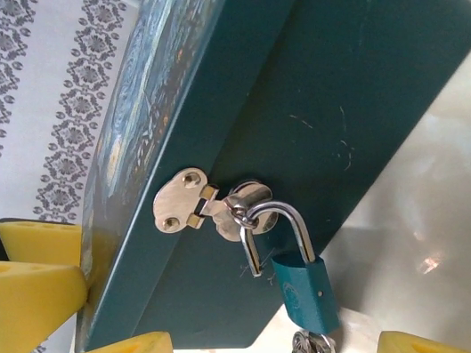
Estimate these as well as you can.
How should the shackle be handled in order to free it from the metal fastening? Slide it out gently.
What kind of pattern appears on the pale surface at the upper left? Dark, ornate damask-like motifs.
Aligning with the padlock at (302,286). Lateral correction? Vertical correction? 0.9 cm to the right, then 0.3 cm up
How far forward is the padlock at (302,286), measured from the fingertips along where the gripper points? about 2.3 cm
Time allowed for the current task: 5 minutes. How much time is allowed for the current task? The time allowed for the current task is 5 minutes.
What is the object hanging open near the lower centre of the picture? It is a padlock with a teal body.
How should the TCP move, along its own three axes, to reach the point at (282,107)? 0.2 cm to the right, then 5.8 cm up, then 2.8 cm forward
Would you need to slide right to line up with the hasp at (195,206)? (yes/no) no
